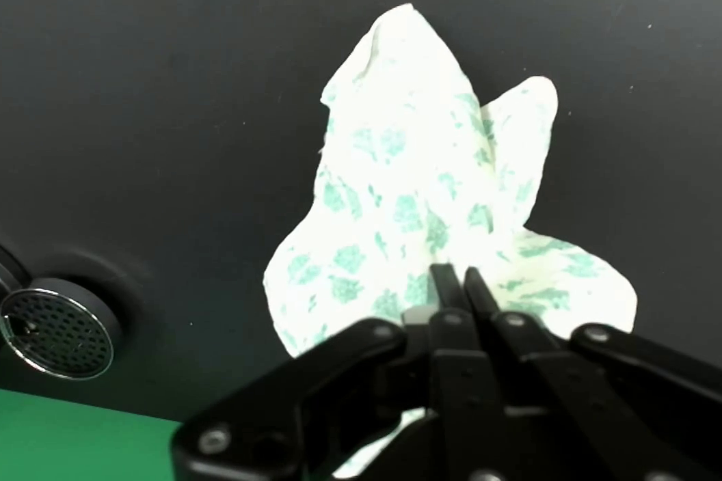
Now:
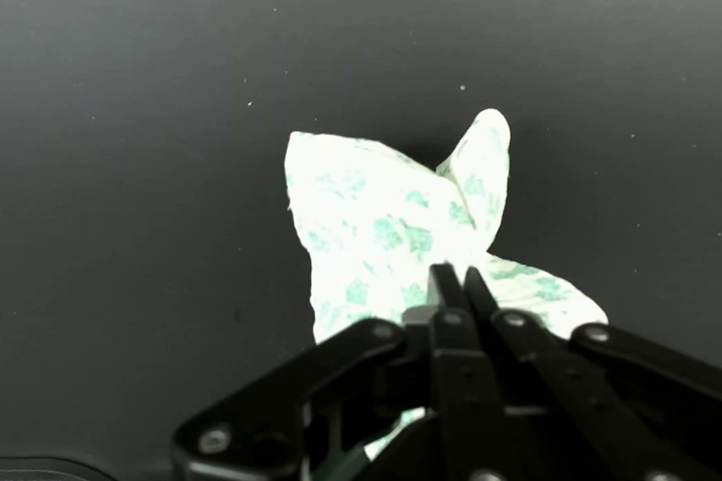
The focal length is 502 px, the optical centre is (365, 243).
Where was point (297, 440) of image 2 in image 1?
on the gripper
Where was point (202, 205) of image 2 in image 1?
out of view
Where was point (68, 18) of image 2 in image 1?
out of view
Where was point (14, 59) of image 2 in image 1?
out of view
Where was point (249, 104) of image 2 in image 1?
out of view
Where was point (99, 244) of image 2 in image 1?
out of view
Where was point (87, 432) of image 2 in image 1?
out of view
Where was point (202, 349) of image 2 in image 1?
[127, 102]
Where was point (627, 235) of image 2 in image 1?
[633, 38]
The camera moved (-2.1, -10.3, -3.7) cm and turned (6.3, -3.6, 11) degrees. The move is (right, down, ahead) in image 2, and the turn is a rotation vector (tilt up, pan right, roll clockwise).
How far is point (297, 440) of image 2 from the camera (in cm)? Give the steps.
Match in image 1: it moves with the camera, so can't triangulate
Estimated depth ≈ 8.8 cm
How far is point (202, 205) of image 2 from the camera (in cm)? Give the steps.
Match in image 1: out of view, so can't triangulate
Estimated depth ≈ 32.0 cm
